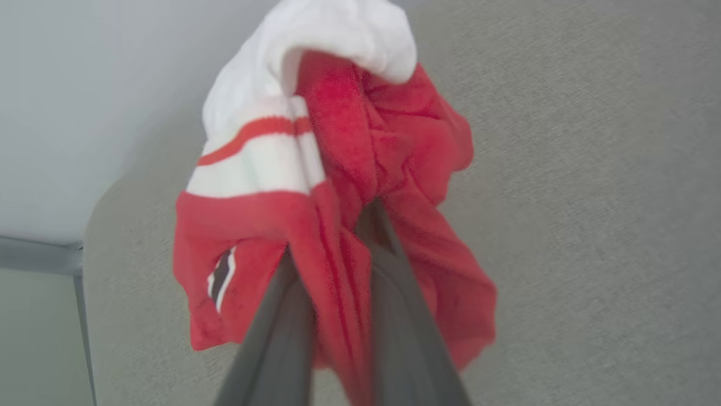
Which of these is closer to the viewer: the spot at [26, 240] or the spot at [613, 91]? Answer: the spot at [613, 91]
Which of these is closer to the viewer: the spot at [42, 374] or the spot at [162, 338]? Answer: the spot at [162, 338]
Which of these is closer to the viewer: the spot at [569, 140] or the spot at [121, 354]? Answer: the spot at [569, 140]
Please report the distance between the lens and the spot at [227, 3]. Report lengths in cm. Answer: about 41.0 centimeters
